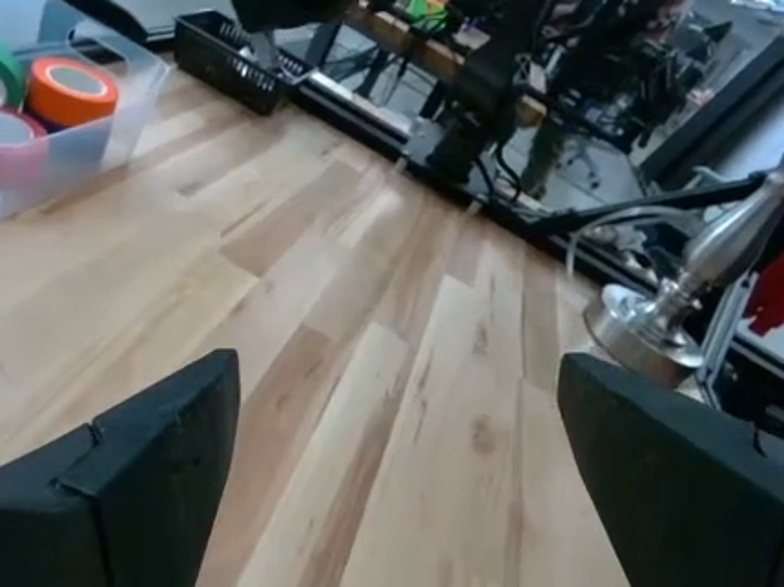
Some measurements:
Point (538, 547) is 0.0 in above the table.
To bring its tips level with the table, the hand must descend 7.6 in.
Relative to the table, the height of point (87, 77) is 2.1 in.
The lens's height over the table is 10.3 in.
